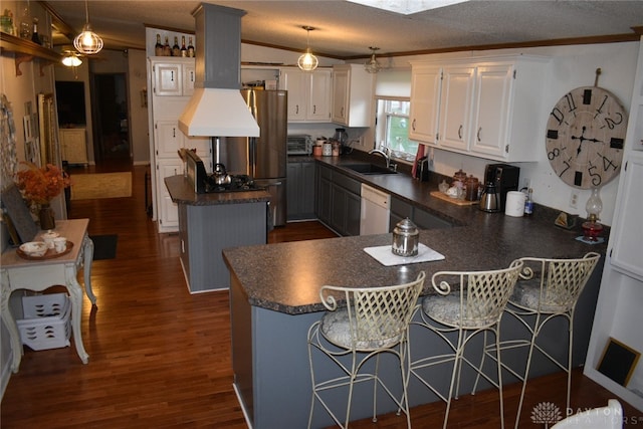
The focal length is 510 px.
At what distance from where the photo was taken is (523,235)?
3543 millimetres

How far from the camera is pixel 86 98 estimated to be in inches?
450

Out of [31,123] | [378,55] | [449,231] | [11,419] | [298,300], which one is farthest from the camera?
[378,55]

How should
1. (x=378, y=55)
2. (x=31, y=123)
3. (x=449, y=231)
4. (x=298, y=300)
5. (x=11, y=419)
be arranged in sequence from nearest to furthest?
1. (x=298, y=300)
2. (x=11, y=419)
3. (x=449, y=231)
4. (x=31, y=123)
5. (x=378, y=55)

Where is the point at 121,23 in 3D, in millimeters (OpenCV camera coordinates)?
(-2550, -2428, 6453)

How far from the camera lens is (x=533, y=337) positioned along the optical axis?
2770mm

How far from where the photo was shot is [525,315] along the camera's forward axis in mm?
3184

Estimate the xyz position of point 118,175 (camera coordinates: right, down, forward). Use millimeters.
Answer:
(-4145, -798, 10336)

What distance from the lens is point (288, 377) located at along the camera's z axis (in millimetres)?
2633

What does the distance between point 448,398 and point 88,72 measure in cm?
1131

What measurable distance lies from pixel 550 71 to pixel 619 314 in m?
1.85

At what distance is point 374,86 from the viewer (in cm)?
662

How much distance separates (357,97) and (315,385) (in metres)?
4.65

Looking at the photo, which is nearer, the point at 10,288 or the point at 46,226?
the point at 10,288

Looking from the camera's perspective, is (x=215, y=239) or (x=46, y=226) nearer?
(x=46, y=226)

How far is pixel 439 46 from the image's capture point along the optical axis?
16.2ft

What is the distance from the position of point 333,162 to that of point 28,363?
14.1 ft

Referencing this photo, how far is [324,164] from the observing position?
680 cm

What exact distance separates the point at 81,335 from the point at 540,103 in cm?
393

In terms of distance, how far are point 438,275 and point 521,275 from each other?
475mm

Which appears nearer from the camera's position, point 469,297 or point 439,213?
point 469,297

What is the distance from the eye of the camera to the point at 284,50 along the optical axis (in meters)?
7.22

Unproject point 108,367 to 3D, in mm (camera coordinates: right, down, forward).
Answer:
(-1432, 1024, 3402)
